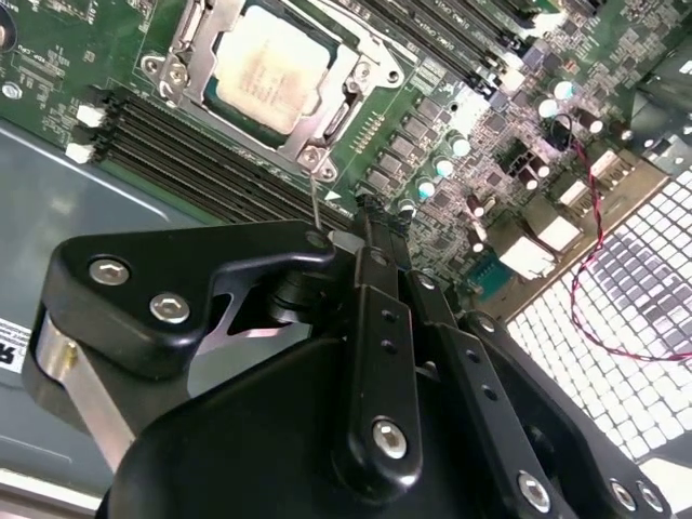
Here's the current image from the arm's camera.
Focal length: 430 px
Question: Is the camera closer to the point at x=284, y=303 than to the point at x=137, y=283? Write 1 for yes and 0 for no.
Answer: 0

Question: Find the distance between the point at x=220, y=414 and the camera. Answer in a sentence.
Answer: The point at x=220, y=414 lies at roughly 2.4 inches from the camera.

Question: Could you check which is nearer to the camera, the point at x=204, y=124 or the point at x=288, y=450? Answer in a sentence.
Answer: Between the point at x=204, y=124 and the point at x=288, y=450, the one that comes first in depth is the point at x=288, y=450.

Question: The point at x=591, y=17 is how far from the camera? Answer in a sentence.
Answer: The range from the camera to the point at x=591, y=17 is 6.8 inches.

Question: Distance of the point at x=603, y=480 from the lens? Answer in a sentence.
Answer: The point at x=603, y=480 lies at roughly 3.0 inches from the camera.

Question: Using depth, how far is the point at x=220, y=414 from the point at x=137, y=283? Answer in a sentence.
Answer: As the crow flies, the point at x=220, y=414 to the point at x=137, y=283 is 1.1 inches.

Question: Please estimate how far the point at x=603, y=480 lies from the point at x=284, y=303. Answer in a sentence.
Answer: Measured point to point, the point at x=603, y=480 and the point at x=284, y=303 are 3.0 inches apart.

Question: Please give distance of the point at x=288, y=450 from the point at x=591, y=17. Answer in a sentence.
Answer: The segment joining the point at x=288, y=450 and the point at x=591, y=17 has a length of 7.8 inches.

